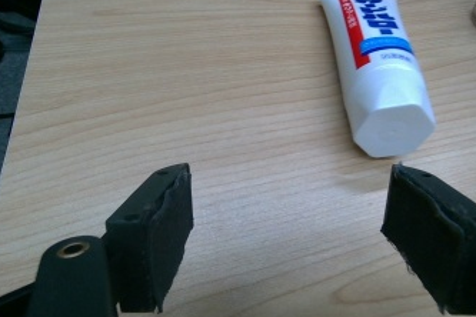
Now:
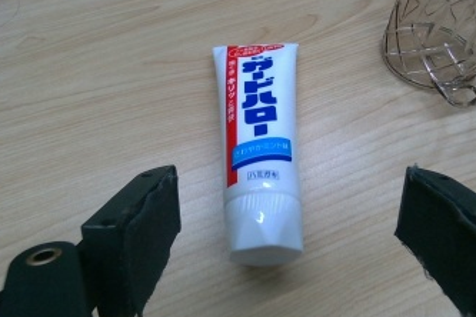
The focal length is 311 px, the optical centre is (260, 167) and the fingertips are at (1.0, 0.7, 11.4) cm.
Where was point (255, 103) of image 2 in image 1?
[374, 18]
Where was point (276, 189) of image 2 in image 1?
[409, 68]
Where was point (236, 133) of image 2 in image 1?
[361, 32]
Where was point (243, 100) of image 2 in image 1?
[363, 15]
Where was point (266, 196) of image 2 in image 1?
[401, 71]
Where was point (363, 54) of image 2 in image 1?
[455, 19]
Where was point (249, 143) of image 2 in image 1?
[377, 38]
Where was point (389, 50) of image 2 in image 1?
out of view
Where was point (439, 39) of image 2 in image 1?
out of view
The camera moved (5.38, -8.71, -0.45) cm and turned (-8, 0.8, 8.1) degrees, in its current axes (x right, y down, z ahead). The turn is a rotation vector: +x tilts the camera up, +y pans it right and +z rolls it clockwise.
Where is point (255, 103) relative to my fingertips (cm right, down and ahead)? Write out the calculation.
Same point in image 1: (374, 18)
Lens distortion: small
With the camera's turn undone = (374, 18) rotated by (8, -0.8, -8.1) degrees = (352, -55)
Parallax in y = -55 - 103 = -158 px
Pixels from centre = -55 - 167 = -222 px
Depth = (focal length · move down - pixels from centre · move ahead) / parallax = (311 · (-8.71) - (-222) · (-0.45)) / (-158) = (-2708.81 - 99.9) / (-158) = -2808.71 / (-158) = 17.8 cm
Right of the camera = (x - centre x) · depth / focal length = (255 - 260) · 17.8 / 311 = -0.3 cm
Down from the camera = (y - centre y) · depth / focal length = (103 - 167) · 17.8 / 311 = -3.7 cm
From the fingertips = (right, down, depth) - fingertips = (-0.3, -3.7, 17.8) - (1.0, 0.7, 11.4) = (-1.3, -4.4, 6.4) cm
Would the fingertips close on that exact spot? no
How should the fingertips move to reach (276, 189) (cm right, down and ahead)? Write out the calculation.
Same point in image 1: (409, 68)
Lens distortion: small
With the camera's turn undone = (409, 68) rotated by (8, -0.8, -8.1) degrees = (393, -3)
Parallax in y = -3 - 189 = -192 px
Pixels from centre = -3 - 167 = -170 px
Depth = (focal length · move down - pixels from centre · move ahead) / parallax = (311 · (-8.71) - (-170) · (-0.45)) / (-192) = (-2708.81 - 76.5) / (-192) = -2785.31 / (-192) = 14.5 cm
Right of the camera = (x - centre x) · depth / focal length = (276 - 260) · 14.5 / 311 = 0.7 cm
Down from the camera = (y - centre y) · depth / focal length = (189 - 167) · 14.5 / 311 = 1.0 cm
From the fingertips = (right, down, depth) - fingertips = (0.7, 1.0, 14.5) - (1.0, 0.7, 11.4) = (-0.3, 0.3, 3.1) cm
Would the fingertips close on that exact spot? no
